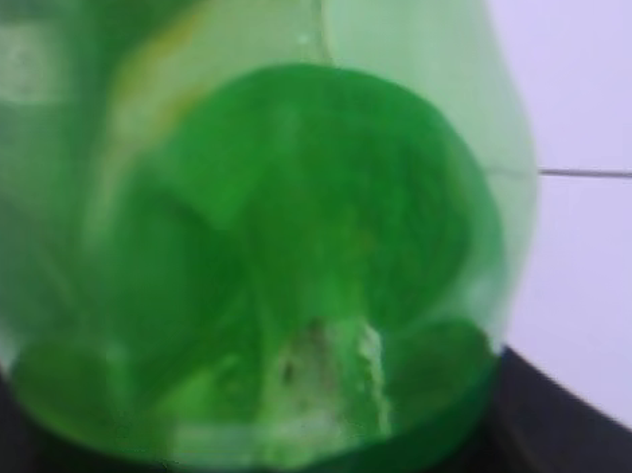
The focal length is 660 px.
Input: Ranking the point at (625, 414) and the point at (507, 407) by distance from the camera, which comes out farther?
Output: The point at (625, 414)
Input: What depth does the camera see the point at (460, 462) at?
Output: 8.5 cm
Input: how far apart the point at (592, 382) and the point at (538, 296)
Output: 5.1 cm
